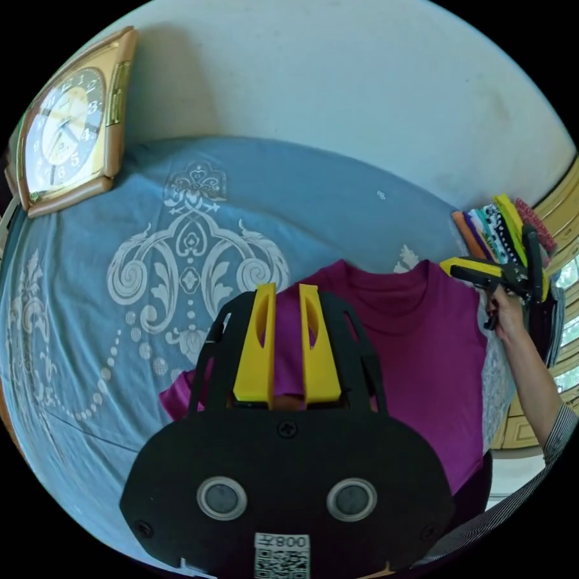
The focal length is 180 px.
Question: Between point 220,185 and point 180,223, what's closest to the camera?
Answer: point 180,223

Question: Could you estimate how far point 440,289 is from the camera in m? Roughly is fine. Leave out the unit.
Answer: 0.36

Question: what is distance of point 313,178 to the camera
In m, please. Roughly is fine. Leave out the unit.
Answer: 0.37

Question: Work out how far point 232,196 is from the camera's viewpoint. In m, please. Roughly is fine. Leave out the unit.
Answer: 0.30

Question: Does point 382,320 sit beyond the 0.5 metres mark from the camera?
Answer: No

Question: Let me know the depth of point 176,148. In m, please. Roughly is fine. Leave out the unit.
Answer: 0.31

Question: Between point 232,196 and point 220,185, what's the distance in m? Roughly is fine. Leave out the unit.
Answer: 0.04

